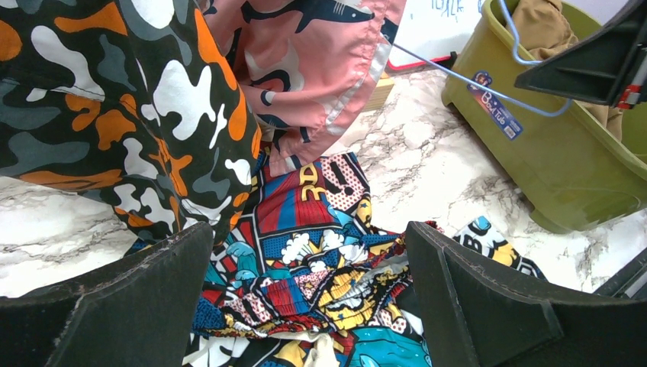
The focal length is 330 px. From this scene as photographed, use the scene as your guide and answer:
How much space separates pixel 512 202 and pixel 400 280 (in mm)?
295

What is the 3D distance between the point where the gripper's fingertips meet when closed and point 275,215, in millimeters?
247

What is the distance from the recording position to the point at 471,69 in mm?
532

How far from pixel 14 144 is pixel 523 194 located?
614 millimetres

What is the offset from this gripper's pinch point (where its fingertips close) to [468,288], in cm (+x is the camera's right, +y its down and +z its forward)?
(4.5, 0.8, -6.2)

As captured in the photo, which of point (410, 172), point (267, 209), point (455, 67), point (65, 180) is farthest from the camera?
point (455, 67)

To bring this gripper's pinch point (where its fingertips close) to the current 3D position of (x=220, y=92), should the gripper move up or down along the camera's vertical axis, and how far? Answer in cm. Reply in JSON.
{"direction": "up", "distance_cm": 7.9}

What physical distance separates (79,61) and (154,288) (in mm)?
146

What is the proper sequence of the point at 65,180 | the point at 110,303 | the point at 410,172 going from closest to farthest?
1. the point at 110,303
2. the point at 65,180
3. the point at 410,172

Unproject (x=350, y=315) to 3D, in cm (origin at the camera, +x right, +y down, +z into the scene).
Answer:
(2.3, 12.3, 31.8)

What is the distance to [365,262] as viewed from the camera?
13.28 inches

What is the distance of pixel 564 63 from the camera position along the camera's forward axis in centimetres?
30.7

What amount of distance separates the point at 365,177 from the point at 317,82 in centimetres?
18.0

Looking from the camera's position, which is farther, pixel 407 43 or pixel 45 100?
pixel 407 43

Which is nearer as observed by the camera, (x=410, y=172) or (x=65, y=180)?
(x=65, y=180)

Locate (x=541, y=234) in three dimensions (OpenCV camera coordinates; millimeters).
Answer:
(328, 72, 499)

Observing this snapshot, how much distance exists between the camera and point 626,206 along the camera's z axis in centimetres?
41.3

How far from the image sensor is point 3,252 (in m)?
0.307

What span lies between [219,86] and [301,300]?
208 millimetres

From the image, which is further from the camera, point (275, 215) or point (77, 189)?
point (275, 215)

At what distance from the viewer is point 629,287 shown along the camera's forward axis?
48.9cm

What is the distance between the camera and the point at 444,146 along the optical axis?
0.549 metres

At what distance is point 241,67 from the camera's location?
35.3 centimetres

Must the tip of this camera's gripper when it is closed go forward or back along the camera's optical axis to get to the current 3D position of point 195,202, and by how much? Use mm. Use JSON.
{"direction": "forward", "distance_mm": 79}

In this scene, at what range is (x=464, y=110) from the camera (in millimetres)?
571

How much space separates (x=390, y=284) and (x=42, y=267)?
1.099 feet

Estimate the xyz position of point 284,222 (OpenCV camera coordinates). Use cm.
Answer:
(-4.9, 4.2, 39.0)
